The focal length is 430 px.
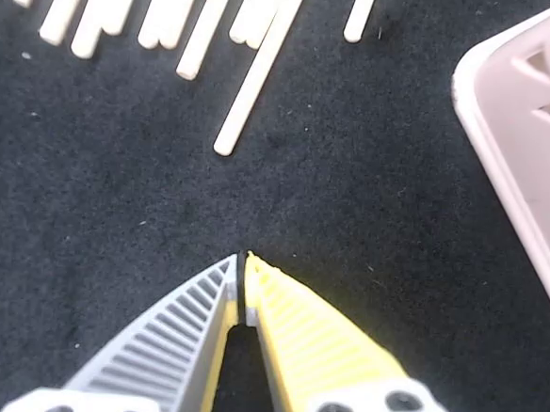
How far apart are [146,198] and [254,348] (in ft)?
0.21

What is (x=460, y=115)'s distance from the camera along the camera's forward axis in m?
0.17

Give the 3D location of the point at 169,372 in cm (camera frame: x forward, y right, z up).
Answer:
(8.4, -2.1, -3.3)

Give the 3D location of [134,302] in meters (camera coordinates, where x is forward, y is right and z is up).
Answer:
(0.147, -0.049, -0.033)

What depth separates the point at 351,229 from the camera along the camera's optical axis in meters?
0.16

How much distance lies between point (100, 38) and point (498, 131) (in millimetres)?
147

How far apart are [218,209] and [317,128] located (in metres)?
0.05

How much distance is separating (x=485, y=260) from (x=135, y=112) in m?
0.14

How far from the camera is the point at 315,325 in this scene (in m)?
0.10

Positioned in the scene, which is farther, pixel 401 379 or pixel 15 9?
pixel 15 9

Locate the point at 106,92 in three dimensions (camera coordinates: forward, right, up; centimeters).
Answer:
(14.9, -5.9, 4.0)

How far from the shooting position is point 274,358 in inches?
3.78

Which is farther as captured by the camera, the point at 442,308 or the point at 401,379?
the point at 442,308

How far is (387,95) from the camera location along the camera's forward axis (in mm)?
162

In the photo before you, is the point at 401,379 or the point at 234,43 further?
the point at 234,43

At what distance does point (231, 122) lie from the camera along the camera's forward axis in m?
0.15

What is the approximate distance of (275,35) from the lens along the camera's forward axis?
0.16 meters

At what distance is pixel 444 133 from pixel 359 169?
3.7 cm

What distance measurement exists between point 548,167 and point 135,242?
142 millimetres

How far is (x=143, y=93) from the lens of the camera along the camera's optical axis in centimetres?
15.1

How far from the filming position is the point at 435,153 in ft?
0.54
